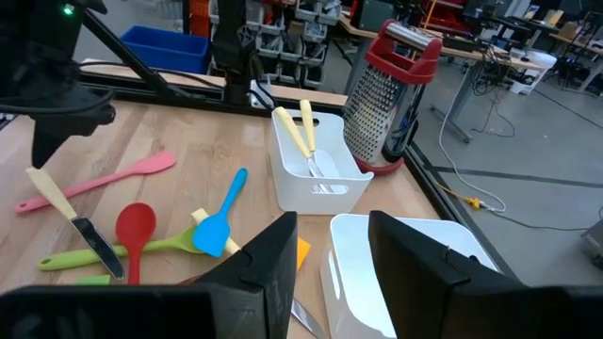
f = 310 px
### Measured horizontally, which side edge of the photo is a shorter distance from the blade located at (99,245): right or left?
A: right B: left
B: left

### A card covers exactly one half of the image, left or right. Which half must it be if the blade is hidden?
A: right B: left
B: left

